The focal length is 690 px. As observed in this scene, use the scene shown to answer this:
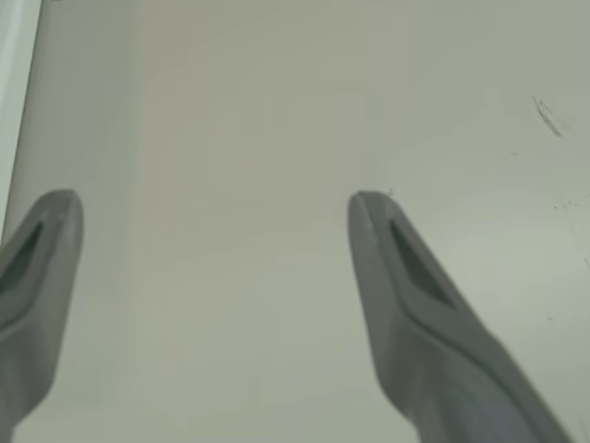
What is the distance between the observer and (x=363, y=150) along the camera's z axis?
621 mm

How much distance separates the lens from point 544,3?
0.757 meters

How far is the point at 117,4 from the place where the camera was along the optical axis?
717 mm

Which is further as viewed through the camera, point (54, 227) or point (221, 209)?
point (221, 209)

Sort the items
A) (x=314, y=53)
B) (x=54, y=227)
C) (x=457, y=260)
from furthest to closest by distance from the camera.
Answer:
(x=314, y=53), (x=457, y=260), (x=54, y=227)

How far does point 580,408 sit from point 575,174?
0.706 ft

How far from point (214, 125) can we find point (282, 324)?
21.1 centimetres

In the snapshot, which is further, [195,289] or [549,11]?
[549,11]

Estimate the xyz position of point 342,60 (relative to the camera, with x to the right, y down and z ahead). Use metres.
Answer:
(0.043, -0.161, 0.687)

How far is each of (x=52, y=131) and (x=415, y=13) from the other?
1.306 feet

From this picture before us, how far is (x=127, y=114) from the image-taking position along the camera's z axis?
24.61 inches

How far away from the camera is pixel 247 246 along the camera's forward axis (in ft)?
1.809

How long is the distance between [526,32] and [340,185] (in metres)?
0.286

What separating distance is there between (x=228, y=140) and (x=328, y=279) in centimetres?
16.6

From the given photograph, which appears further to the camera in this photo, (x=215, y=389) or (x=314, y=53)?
(x=314, y=53)

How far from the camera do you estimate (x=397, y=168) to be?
0.612 m

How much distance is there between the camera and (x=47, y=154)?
1.931 ft

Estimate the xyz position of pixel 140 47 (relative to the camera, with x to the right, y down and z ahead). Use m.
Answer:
(-0.161, -0.180, 0.680)

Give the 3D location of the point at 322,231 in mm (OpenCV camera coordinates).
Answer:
(19, 7, 565)

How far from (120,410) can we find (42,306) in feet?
1.324

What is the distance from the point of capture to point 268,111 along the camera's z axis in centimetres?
64.0

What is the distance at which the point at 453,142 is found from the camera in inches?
24.99

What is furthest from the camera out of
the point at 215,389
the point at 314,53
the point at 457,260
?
the point at 314,53
